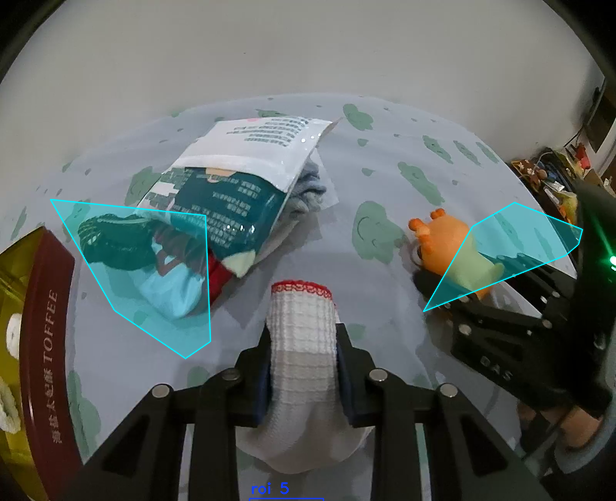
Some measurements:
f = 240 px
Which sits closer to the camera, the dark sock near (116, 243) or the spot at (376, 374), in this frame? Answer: The spot at (376, 374)
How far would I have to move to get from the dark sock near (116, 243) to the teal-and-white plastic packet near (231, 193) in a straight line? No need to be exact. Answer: 3 inches
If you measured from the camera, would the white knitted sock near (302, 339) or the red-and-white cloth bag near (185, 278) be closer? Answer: The white knitted sock
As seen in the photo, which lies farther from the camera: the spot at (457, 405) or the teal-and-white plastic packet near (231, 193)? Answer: The teal-and-white plastic packet near (231, 193)
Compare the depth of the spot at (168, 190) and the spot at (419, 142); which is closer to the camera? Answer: The spot at (168, 190)
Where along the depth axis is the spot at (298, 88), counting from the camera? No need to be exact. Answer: 11 inches
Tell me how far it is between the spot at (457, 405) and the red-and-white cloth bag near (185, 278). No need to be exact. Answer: 5 inches
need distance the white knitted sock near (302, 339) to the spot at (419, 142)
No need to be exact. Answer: 13 inches
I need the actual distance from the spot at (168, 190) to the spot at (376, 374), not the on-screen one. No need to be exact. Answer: 6 inches
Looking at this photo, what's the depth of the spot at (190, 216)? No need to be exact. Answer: 4 inches
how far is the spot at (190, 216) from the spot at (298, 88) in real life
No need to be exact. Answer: 12 inches
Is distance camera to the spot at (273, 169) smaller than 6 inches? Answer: Yes
